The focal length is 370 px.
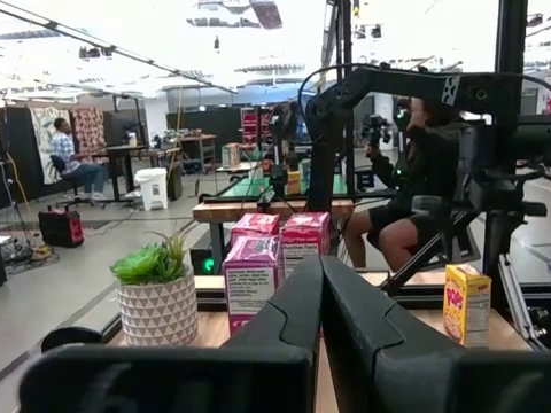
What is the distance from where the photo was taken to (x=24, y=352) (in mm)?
2288

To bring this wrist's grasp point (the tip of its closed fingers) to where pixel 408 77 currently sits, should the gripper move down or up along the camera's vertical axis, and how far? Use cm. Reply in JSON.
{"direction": "up", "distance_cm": 22.5}

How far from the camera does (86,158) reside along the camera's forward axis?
550.4cm

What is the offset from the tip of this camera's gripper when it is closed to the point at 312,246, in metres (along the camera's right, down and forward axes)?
(0.024, 0.020, 0.265)

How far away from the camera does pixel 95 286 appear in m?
3.245

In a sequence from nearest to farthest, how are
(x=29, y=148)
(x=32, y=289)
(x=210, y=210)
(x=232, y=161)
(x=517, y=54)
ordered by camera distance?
(x=517, y=54)
(x=210, y=210)
(x=232, y=161)
(x=32, y=289)
(x=29, y=148)

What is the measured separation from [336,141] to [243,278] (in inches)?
17.66

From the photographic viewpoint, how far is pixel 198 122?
5.656 meters

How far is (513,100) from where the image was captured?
0.511 meters

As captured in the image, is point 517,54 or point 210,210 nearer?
point 517,54

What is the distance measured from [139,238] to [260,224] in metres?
4.509

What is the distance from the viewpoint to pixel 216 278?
94.6cm

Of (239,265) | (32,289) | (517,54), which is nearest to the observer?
(239,265)

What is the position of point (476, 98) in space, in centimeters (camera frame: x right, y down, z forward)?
(29.1, -15.6, 52.4)

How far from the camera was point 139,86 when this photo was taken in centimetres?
547.4

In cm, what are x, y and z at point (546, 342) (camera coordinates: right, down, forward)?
(53.8, 27.0, 70.8)

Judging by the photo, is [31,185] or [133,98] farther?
[133,98]

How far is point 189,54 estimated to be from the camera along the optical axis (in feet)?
17.305

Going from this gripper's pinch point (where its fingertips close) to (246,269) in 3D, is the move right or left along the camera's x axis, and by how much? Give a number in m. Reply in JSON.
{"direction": "left", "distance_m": 0.037}

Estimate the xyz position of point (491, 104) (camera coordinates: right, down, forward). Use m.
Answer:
(0.308, -0.145, 0.516)

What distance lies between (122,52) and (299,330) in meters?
5.863

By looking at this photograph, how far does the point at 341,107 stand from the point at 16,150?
5250mm

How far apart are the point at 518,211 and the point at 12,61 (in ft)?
19.946

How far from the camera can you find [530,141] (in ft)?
1.654

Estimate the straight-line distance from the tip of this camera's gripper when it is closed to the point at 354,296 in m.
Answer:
0.032

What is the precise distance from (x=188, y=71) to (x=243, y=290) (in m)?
5.543

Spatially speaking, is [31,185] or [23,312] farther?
[31,185]
